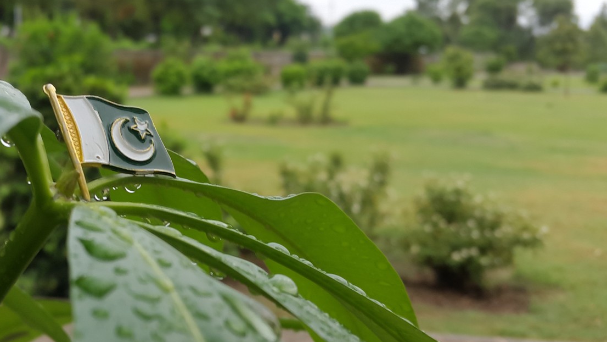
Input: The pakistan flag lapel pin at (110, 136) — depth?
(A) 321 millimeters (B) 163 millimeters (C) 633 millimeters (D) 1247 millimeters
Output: B
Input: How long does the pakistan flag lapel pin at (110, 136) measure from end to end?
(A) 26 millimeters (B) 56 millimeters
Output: A
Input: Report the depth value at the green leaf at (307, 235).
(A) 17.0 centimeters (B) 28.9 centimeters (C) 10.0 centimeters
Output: A
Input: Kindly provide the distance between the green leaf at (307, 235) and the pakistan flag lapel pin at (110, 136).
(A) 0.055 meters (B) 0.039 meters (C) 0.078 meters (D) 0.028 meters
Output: B
